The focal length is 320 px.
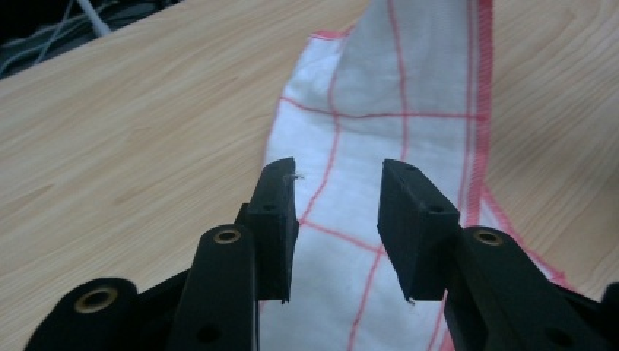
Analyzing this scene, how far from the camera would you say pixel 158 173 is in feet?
0.801

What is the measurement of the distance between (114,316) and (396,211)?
0.232ft

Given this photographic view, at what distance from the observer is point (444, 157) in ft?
0.718

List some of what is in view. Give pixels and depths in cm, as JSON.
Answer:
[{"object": "cloth", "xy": [394, 110], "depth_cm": 23.1}]

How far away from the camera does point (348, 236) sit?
0.197m

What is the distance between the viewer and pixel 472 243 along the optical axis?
2.68 inches

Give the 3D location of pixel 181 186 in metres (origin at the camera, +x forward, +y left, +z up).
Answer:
(0.234, 0.095, -0.008)

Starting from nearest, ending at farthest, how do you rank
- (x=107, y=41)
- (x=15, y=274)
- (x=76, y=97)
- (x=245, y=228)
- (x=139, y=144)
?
(x=245, y=228) → (x=15, y=274) → (x=139, y=144) → (x=76, y=97) → (x=107, y=41)

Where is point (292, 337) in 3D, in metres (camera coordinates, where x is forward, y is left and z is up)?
(0.165, 0.009, -0.084)

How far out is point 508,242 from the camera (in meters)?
0.069

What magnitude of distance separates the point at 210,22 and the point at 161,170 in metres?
0.214

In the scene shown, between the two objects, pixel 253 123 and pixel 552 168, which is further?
pixel 253 123

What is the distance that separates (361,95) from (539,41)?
0.192 meters

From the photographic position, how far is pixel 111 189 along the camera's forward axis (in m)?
0.239

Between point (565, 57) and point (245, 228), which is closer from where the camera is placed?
point (245, 228)

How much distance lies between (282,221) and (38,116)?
0.347m

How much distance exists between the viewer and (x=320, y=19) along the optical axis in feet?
1.143

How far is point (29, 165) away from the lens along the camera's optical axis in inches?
10.36
